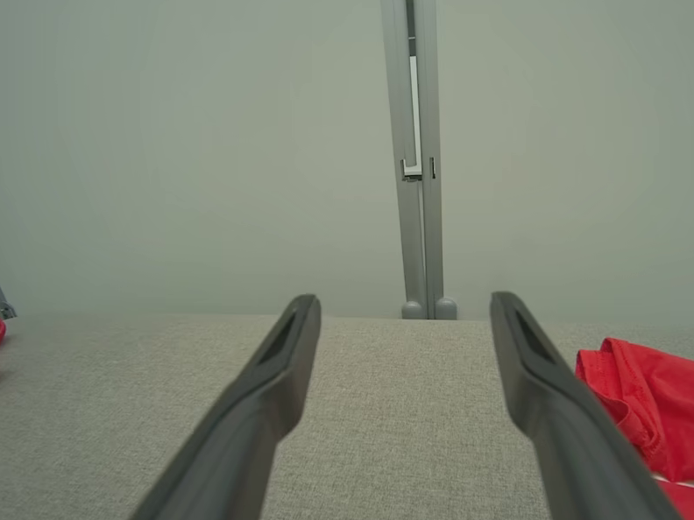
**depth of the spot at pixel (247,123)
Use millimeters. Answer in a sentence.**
It's about 701 millimetres away.

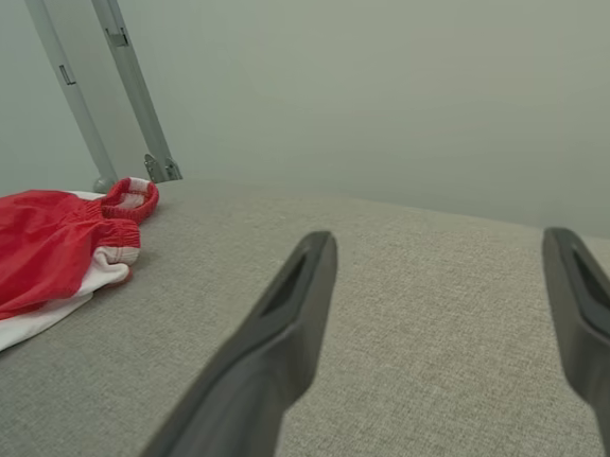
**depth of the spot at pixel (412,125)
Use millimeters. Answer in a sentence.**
It's about 686 millimetres away.

